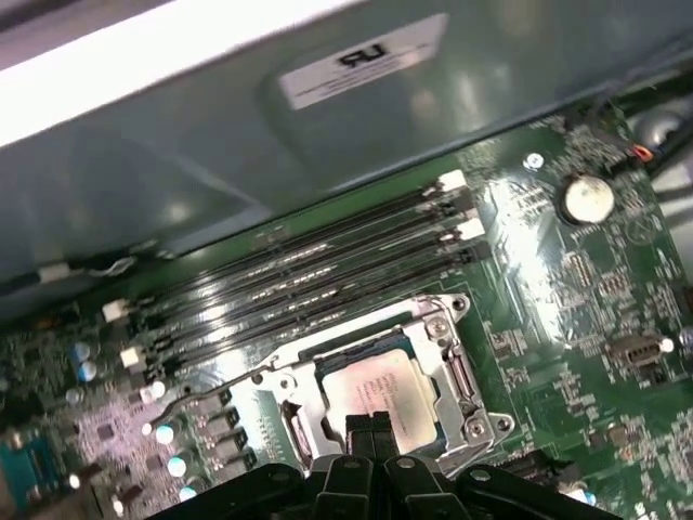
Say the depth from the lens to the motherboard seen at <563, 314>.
about 7.3 inches
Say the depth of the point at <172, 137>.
about 3.2 inches
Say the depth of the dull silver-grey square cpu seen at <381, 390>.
about 7.1 inches
